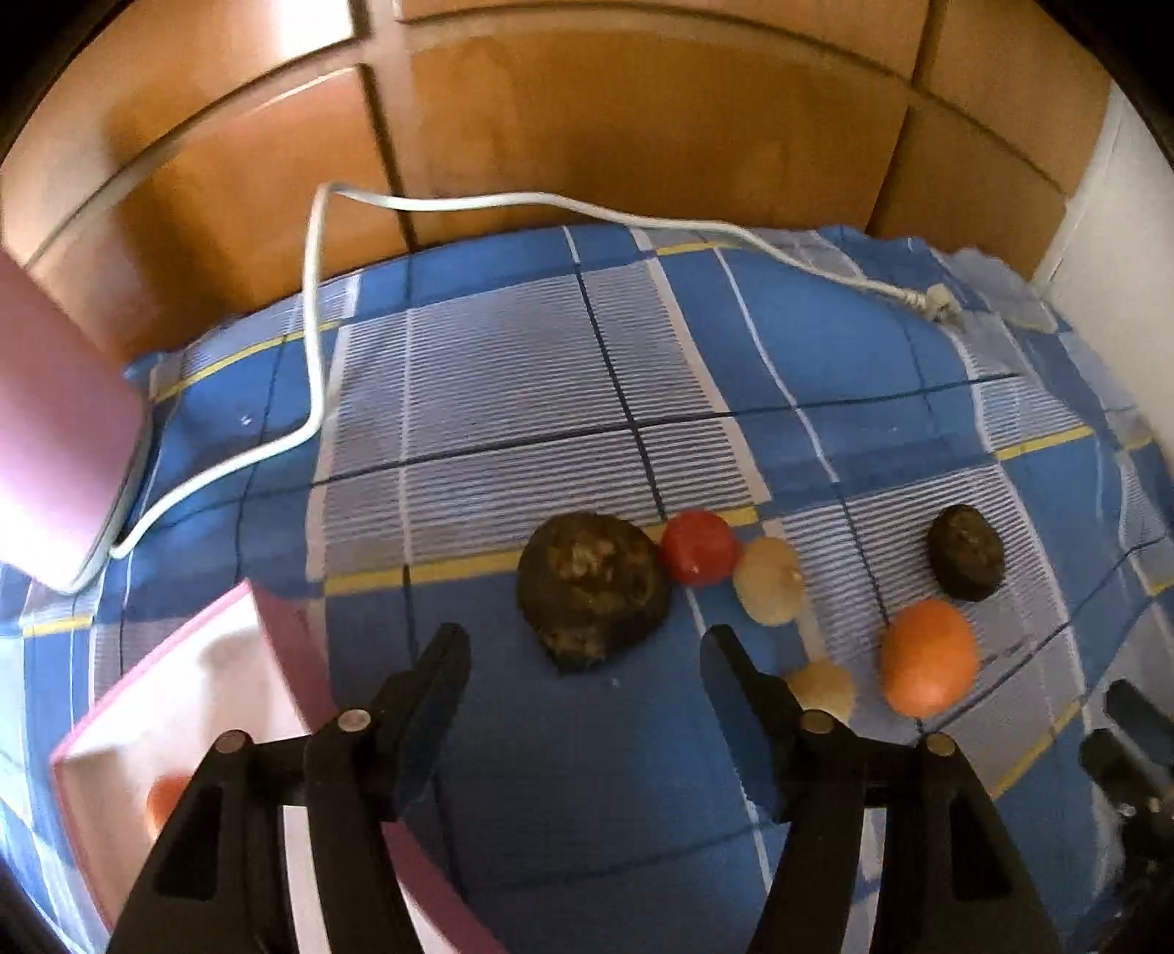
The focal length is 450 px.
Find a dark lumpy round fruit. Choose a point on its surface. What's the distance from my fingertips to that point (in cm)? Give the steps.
Where the fingertips would meet: at (582, 628), depth ≈ 13.1 cm
Dark lumpy round fruit: at (593, 591), depth ≈ 12.3 cm
Ahead = object depth - fingertip depth = 12.3 - 13.1 = -0.8 cm
Right of the fingertips ≈ 0.3 cm
Down from the fingertips ≈ -1.3 cm
Straight-line distance = √(ahead² + right² + down²) = √((-0.8)² + 0.3² + (-1.3)²) = 1.6 cm
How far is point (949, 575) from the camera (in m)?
0.14
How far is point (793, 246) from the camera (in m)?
0.26
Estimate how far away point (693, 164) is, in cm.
23.2
